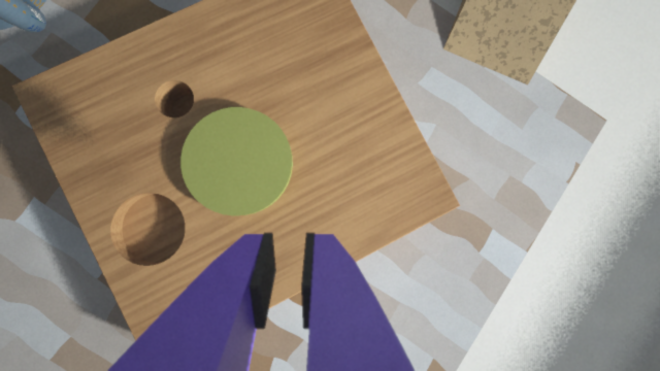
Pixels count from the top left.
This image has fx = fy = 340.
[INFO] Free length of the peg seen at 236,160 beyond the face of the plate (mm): 6 millimetres
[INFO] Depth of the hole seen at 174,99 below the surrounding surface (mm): 20 millimetres
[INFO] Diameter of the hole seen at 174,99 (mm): 17 millimetres
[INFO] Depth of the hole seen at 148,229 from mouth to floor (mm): 9 millimetres
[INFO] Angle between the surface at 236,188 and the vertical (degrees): 90 degrees
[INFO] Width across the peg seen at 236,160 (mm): 46 millimetres
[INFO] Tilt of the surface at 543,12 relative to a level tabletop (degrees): 24 degrees
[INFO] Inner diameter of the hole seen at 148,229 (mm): 31 millimetres
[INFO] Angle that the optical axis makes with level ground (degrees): 85 degrees
